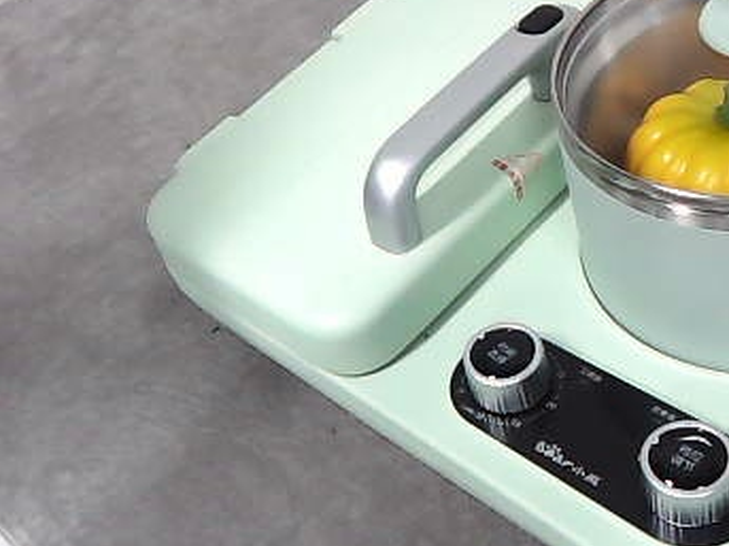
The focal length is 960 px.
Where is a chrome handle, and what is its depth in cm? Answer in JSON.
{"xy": [526, 47], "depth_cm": 41.5}
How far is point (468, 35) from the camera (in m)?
0.491
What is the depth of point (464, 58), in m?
0.479
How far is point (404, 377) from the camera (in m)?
0.414
